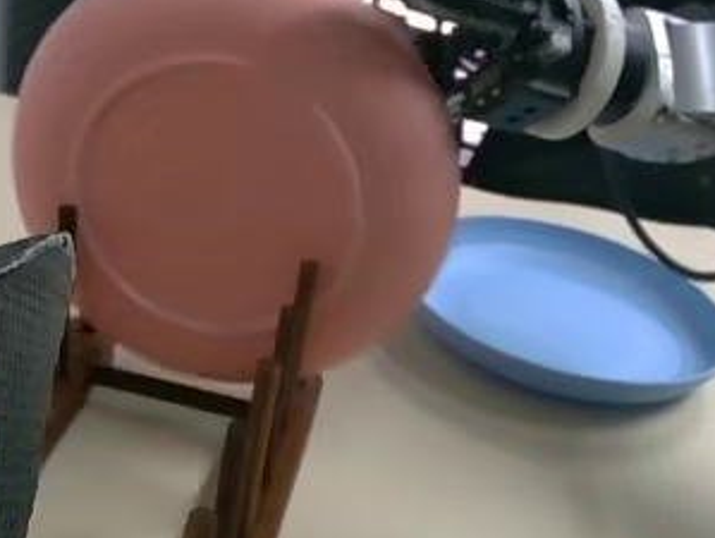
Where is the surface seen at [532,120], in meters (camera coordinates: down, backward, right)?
(-0.060, -0.378, 0.069)

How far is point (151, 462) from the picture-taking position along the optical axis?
0.38 m

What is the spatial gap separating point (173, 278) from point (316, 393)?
0.333 ft

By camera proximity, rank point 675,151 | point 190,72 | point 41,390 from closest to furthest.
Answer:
1. point 41,390
2. point 190,72
3. point 675,151

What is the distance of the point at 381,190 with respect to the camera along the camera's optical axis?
13.49 inches

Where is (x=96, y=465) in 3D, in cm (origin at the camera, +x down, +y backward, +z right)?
(7.7, -37.2, -10.2)

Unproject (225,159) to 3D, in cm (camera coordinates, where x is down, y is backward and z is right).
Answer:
(-4.0, -33.8, -4.8)

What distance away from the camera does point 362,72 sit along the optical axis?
12.96 inches

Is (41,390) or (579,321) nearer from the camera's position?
(41,390)

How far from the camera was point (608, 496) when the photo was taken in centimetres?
42.4

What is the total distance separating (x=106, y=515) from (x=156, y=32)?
17.7cm

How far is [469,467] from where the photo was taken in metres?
0.42

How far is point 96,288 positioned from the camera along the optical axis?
0.37m

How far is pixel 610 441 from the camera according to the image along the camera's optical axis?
0.46 metres

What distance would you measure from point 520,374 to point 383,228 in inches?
6.38

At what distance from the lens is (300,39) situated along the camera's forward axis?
0.32 meters

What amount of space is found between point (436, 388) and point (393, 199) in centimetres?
15.8

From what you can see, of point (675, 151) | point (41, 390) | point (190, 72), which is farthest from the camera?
point (675, 151)

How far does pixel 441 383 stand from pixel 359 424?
0.06 metres

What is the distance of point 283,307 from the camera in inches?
14.05

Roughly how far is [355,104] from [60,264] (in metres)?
0.24

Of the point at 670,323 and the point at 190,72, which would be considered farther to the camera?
the point at 670,323

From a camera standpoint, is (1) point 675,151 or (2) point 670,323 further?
(2) point 670,323
